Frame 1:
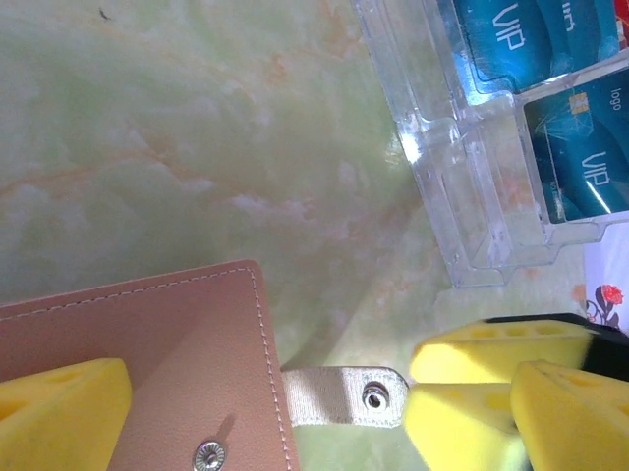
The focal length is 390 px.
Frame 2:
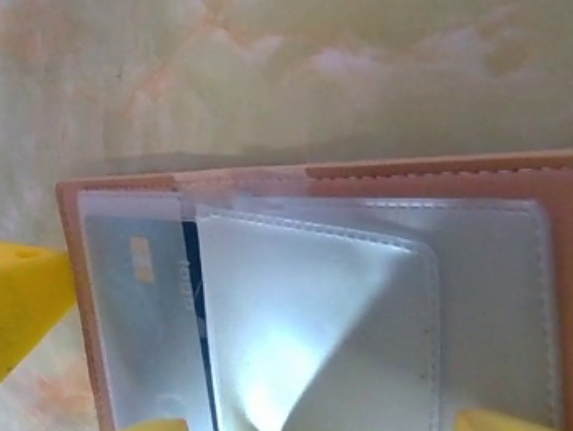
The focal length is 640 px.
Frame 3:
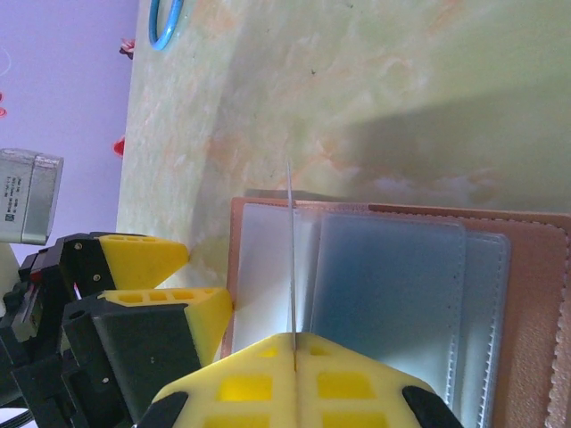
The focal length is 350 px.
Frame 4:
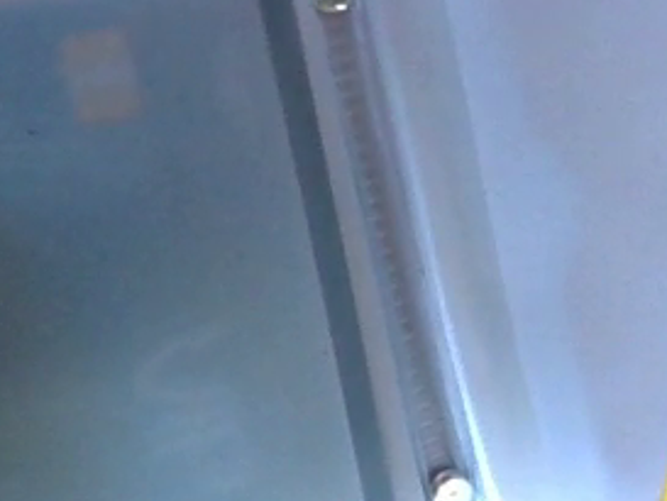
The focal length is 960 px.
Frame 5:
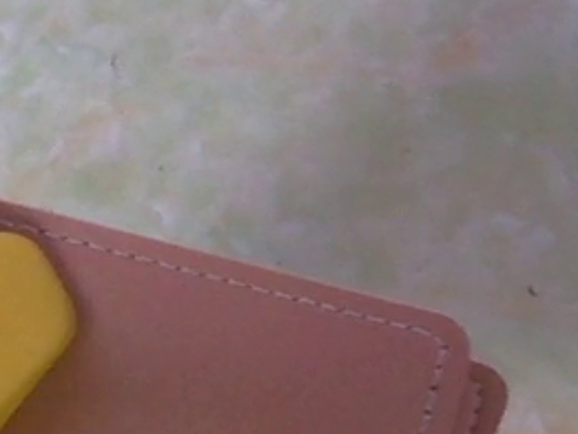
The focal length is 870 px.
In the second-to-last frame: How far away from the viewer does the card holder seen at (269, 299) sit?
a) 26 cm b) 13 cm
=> b
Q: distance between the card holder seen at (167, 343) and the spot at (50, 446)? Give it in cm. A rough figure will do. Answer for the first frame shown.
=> 4 cm.
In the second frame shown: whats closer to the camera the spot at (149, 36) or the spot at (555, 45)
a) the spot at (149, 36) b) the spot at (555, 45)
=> b
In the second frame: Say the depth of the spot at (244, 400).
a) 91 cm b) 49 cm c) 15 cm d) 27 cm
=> c
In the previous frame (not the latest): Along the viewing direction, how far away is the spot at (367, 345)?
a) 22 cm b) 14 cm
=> b
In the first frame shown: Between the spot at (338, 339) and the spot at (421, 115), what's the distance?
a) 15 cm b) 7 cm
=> a
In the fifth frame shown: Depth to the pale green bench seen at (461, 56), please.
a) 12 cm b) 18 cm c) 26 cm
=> c
